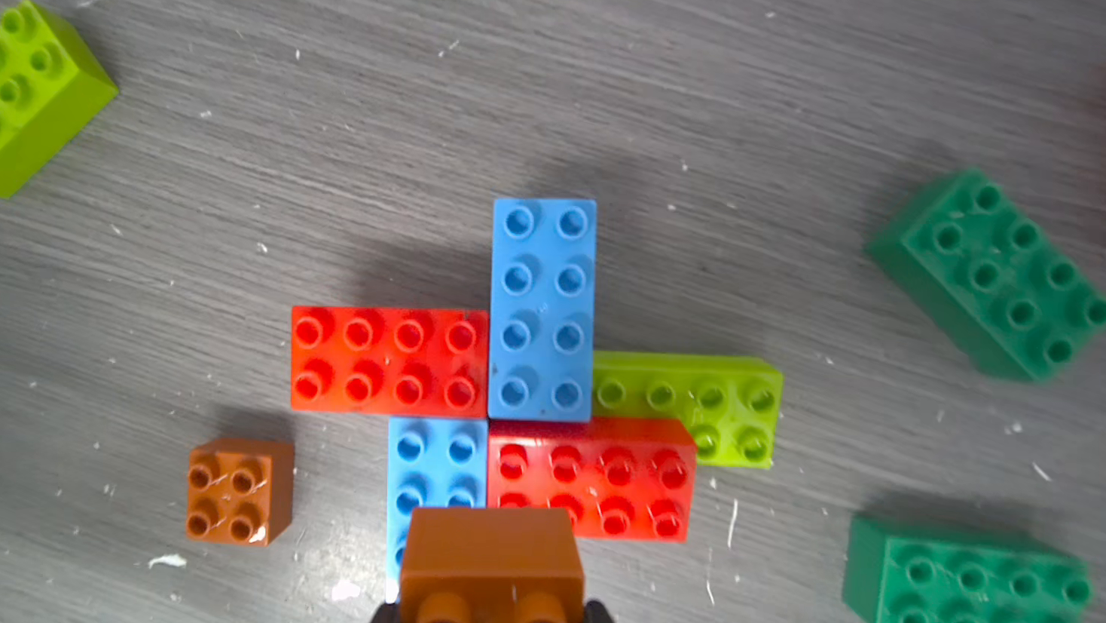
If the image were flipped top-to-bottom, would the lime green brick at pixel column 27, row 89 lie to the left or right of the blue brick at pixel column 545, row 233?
left

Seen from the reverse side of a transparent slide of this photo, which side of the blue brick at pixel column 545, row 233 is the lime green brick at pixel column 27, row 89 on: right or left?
right

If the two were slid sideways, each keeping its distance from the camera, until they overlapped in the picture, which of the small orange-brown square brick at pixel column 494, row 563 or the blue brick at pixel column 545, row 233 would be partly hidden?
the blue brick

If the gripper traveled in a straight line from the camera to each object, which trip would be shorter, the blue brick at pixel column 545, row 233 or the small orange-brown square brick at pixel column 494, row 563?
the small orange-brown square brick

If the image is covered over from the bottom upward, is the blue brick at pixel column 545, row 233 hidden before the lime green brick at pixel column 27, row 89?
yes

